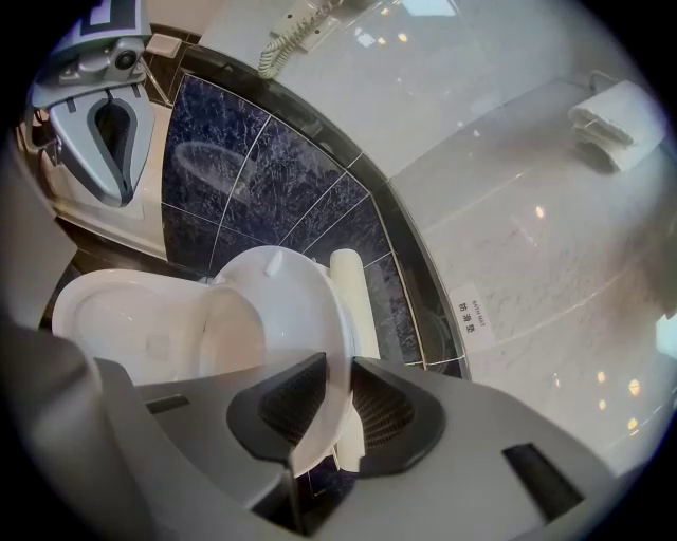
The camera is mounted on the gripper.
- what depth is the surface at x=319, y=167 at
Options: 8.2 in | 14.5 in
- 14.5 in
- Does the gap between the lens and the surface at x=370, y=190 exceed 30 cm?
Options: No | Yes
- Yes
